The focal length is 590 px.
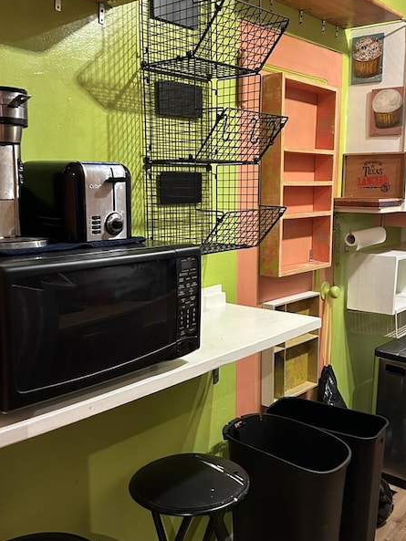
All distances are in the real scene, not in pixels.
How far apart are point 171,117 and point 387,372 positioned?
1888mm

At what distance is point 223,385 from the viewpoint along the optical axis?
2360 mm

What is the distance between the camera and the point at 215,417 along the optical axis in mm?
2336

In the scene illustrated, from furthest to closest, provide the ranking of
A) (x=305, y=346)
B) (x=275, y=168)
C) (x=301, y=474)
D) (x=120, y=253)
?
(x=305, y=346)
(x=275, y=168)
(x=301, y=474)
(x=120, y=253)

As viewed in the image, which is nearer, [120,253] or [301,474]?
[120,253]

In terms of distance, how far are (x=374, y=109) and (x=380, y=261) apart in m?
0.77

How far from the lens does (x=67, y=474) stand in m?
1.75

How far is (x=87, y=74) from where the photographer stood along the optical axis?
1.68 metres

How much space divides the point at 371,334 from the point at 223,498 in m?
1.82

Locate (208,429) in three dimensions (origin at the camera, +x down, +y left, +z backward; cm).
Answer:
(62, -2, -231)

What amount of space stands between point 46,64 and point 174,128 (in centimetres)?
53

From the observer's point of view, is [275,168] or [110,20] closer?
[110,20]

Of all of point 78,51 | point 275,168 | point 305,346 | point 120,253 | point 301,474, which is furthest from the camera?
point 305,346

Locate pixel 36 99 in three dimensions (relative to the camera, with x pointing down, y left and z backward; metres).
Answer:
(-0.45, 0.44, -1.57)

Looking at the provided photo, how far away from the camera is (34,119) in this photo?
1.57 metres

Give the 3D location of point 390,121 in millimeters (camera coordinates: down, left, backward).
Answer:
(-719, -904, -2824)

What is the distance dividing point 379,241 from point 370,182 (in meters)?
0.35

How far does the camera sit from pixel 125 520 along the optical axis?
6.40ft

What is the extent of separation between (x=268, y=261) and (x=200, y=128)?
25.1 inches

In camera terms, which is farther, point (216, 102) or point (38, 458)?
point (216, 102)

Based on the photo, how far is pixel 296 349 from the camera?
2.79 metres

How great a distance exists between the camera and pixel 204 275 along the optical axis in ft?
7.21

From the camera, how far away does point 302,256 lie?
8.99ft
